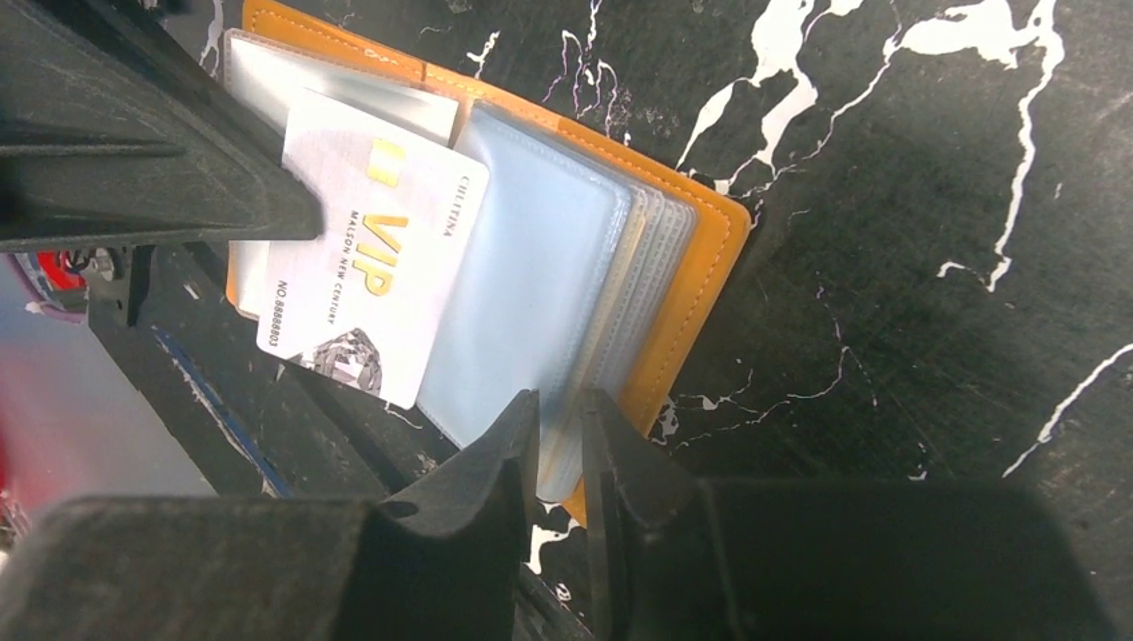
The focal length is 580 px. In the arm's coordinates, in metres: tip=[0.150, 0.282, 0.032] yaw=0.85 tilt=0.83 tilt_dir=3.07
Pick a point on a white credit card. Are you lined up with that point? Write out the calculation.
White credit card: pixel (360, 281)
Where the gripper would land if lowered vertically: (560, 400)
Offset right in the image ≈ -0.063 m
Offset up in the image ≈ 0.027 m
Image right, in the arm's axes = (cos(yaw), sin(yaw)) = (cos(0.85), sin(0.85)) = (0.660, 0.751)
Image up, in the arm's axes = (-sin(yaw), cos(yaw)) = (-0.751, 0.660)
Move = offset right · image right + offset up · image up = -0.063 · (0.660, 0.751) + 0.027 · (-0.751, 0.660) = (-0.062, -0.029) m
Target = tip + move = (0.150, 0.282) + (-0.062, -0.029) = (0.088, 0.253) m
Distance to move = √((-0.062)² + (-0.029)²) = 0.068 m
Lined up (within 0.02 m)? 0.068 ≥ 0.02, so no
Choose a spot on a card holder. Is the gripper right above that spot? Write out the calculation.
Card holder: pixel (722, 226)
Where the gripper would land if lowered vertically: (560, 400)
Offset right in the image ≈ 0.035 m
Offset up in the image ≈ 0.044 m
Image right, in the arm's axes = (cos(yaw), sin(yaw)) = (cos(0.85), sin(0.85)) = (0.660, 0.751)
Image up, in the arm's axes = (-sin(yaw), cos(yaw)) = (-0.751, 0.660)
Move = offset right · image right + offset up · image up = 0.035 · (0.660, 0.751) + 0.044 · (-0.751, 0.660) = (-0.010, 0.055) m
Target = tip + move = (0.150, 0.282) + (-0.010, 0.055) = (0.140, 0.337) m
Distance to move = √((-0.010)² + 0.055²) = 0.056 m
Lined up (within 0.02 m)? 0.056 ≥ 0.02, so no
